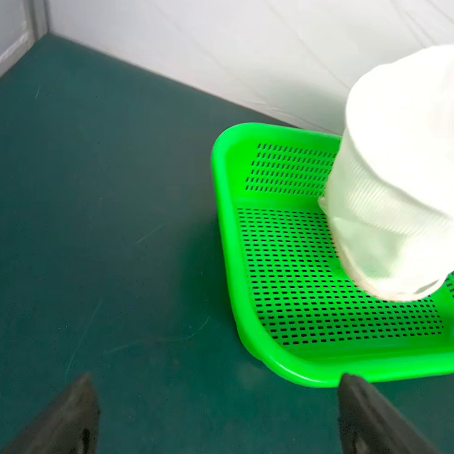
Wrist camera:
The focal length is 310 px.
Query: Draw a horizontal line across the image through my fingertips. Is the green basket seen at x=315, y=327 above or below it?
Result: Above
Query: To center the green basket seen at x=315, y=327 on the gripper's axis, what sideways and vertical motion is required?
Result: Right by 11 cm; down by 17 cm
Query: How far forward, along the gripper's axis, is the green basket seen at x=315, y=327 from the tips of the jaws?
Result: 19 cm
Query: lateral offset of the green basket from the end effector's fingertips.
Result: Right by 11 cm
